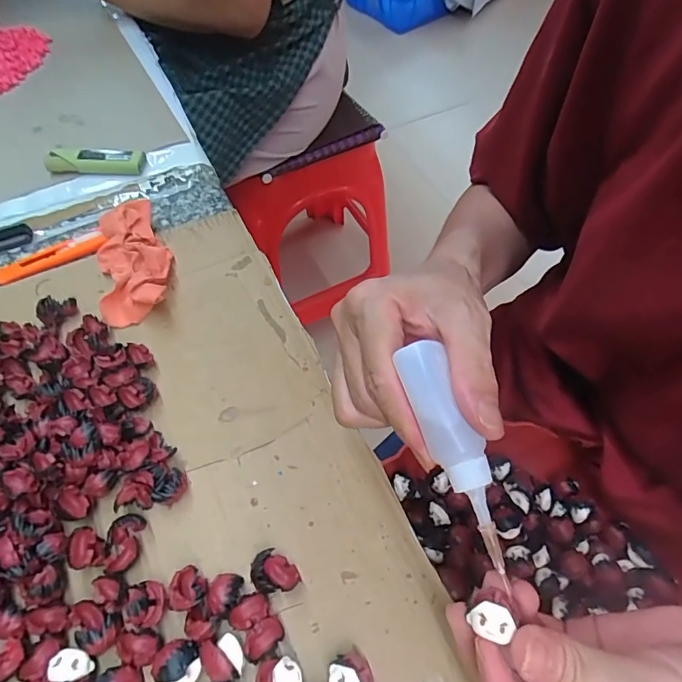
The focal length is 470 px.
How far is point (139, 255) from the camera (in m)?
0.32
